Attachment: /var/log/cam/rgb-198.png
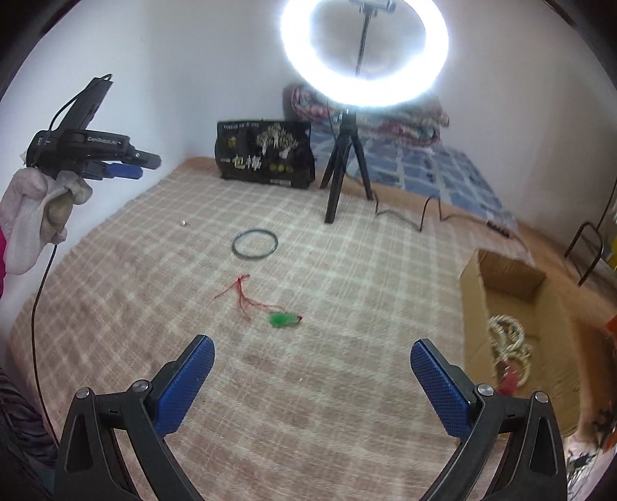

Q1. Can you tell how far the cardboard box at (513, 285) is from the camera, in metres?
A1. About 0.274 metres

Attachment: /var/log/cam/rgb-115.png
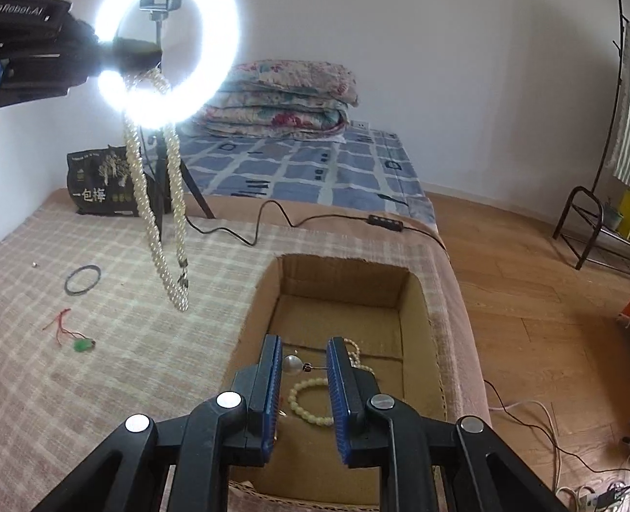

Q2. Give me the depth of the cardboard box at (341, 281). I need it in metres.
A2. About 0.363 metres

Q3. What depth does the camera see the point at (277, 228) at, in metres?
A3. About 0.523 metres

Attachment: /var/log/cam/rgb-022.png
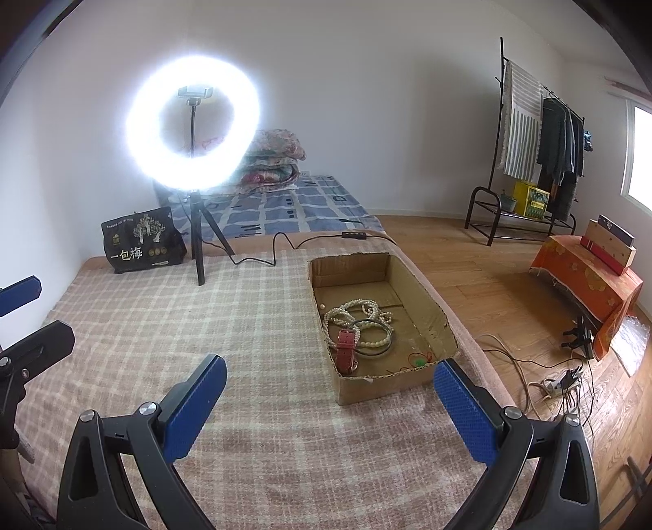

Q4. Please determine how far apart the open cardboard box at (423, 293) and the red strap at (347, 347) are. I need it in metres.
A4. About 0.171 metres

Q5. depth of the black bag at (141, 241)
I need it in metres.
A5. About 0.498 metres

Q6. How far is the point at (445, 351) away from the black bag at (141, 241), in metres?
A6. About 0.693 metres

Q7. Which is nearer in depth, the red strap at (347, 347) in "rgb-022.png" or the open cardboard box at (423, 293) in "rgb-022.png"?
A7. The red strap

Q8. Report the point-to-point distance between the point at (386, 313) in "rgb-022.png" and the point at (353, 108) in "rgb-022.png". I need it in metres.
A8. About 1.576 metres

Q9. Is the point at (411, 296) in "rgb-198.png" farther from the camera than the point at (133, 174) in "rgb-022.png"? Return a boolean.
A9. False

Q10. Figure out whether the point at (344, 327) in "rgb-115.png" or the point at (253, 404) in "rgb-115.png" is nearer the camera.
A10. The point at (253, 404) in "rgb-115.png"

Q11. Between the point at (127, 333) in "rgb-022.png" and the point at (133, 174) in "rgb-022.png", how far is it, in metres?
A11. About 0.868 metres

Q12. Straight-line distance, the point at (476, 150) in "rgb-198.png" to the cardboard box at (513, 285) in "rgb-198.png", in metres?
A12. About 1.399 metres

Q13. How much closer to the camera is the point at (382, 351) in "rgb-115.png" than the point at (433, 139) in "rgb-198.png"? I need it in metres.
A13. 0.562 metres

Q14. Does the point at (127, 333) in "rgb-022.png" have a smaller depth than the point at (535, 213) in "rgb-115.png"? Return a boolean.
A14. True

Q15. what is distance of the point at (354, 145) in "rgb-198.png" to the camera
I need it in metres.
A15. About 0.382 metres

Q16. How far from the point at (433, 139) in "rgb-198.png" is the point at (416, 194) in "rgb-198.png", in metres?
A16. About 0.632 metres

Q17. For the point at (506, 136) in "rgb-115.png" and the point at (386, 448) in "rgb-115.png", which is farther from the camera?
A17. The point at (506, 136) in "rgb-115.png"

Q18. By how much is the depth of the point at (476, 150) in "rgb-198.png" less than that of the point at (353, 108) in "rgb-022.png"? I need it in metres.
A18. 0.255 metres

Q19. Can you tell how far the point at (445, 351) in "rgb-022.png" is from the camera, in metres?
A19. About 0.318 metres

